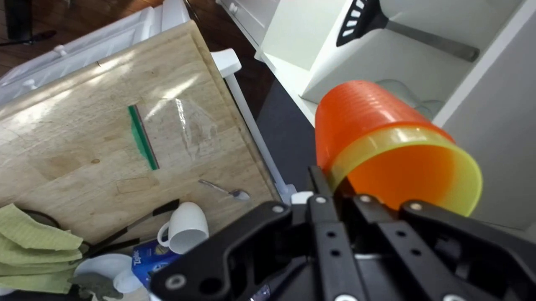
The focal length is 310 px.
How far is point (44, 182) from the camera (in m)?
0.674
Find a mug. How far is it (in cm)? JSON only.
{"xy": [188, 217], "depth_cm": 74.5}
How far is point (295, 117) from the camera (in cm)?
181.9
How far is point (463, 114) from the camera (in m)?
0.265
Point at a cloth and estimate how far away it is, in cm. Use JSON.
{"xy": [37, 240], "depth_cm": 71.2}
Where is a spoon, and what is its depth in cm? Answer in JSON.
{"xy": [238, 193], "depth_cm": 83.4}
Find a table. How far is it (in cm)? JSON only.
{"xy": [75, 126], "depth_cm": 62.0}
